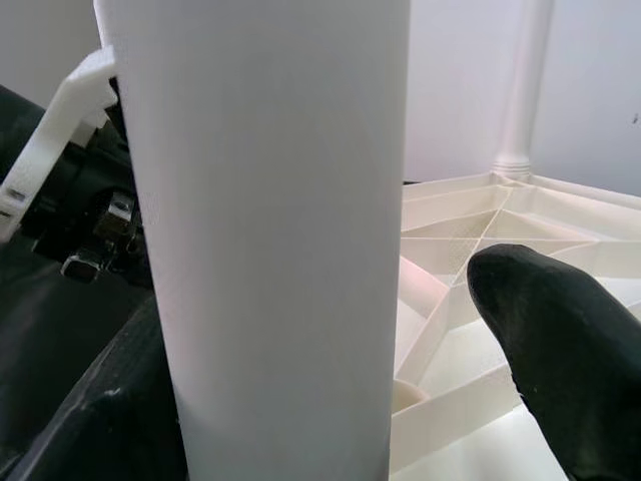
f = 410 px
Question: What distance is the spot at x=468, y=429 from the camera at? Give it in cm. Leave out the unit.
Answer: 17.9

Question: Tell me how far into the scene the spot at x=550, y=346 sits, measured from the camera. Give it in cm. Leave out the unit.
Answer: 6.9

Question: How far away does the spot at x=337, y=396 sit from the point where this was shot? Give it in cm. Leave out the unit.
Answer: 6.4

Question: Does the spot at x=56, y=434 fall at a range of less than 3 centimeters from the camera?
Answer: no

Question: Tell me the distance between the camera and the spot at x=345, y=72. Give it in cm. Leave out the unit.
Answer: 5.9

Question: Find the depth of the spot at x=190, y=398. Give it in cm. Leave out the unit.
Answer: 6.1

